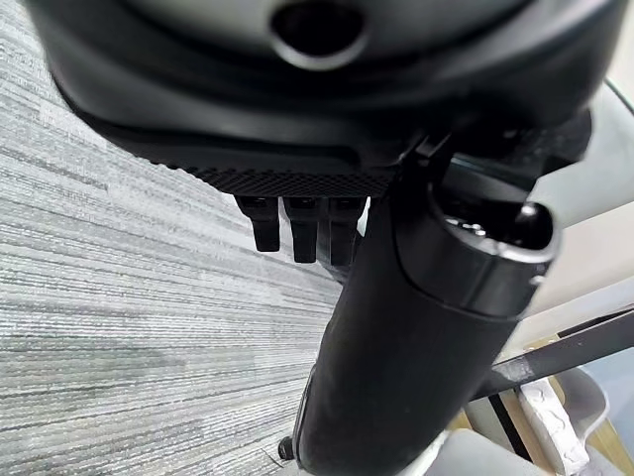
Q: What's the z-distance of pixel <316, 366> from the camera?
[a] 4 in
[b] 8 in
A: [a] 4 in
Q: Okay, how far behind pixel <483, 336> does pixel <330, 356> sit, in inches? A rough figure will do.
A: 1 in
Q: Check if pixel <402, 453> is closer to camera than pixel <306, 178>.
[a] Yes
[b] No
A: [b] No
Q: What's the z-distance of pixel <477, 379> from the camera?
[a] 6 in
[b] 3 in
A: [b] 3 in
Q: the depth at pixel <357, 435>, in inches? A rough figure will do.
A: 4 in
